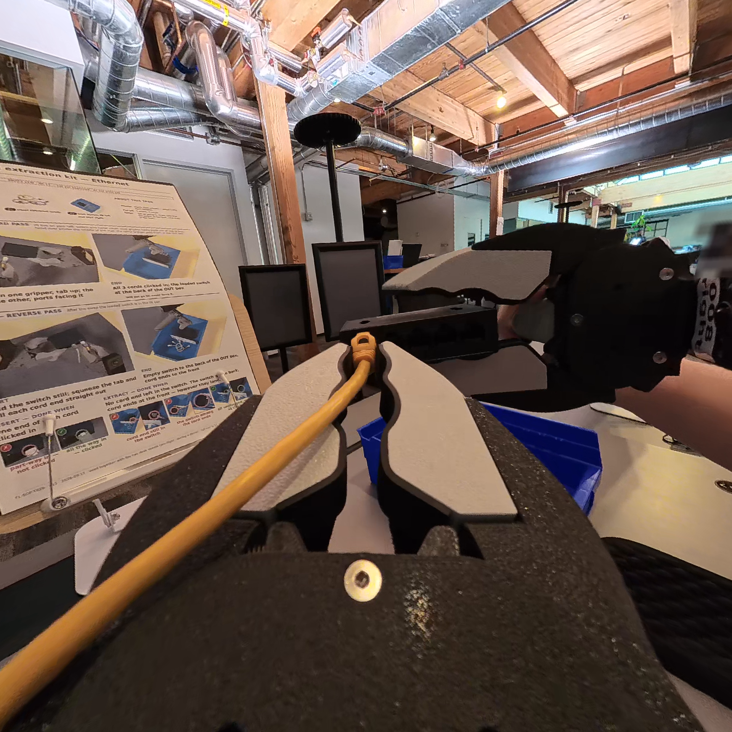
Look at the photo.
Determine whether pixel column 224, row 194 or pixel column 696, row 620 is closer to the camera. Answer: pixel column 696, row 620
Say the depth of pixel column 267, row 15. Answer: 2.42 m.
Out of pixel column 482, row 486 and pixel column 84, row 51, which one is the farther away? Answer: Pixel column 84, row 51 is the more distant one.
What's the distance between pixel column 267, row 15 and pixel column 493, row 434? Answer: Roughly 3.72 m.
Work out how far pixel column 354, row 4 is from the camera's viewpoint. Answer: Estimated at 2.68 m.
